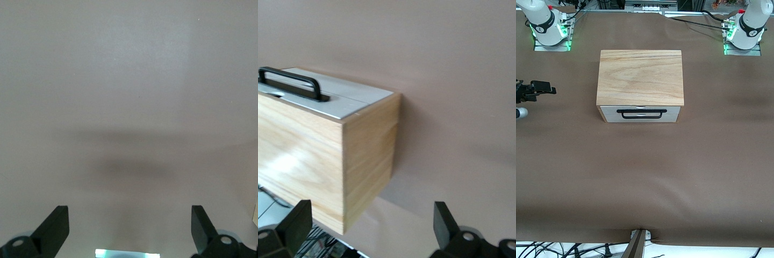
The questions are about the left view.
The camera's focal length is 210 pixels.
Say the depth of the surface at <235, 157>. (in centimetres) 55.4
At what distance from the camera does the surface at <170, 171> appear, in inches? 22.5
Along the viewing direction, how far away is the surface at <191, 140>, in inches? 21.6
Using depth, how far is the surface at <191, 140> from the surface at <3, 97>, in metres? 0.500
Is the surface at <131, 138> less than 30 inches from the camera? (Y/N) Y.
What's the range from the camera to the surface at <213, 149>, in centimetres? 55.2
